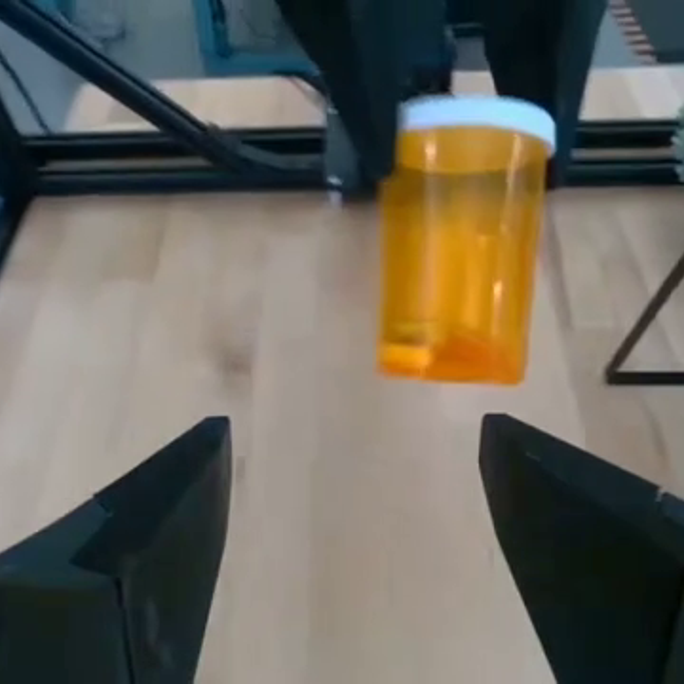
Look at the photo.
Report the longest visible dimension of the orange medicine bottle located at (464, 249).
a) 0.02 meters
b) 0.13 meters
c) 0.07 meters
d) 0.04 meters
c
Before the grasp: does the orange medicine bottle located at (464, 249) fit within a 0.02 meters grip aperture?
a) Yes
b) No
b
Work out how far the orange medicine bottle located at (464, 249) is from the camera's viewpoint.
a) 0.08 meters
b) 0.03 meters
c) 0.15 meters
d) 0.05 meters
c
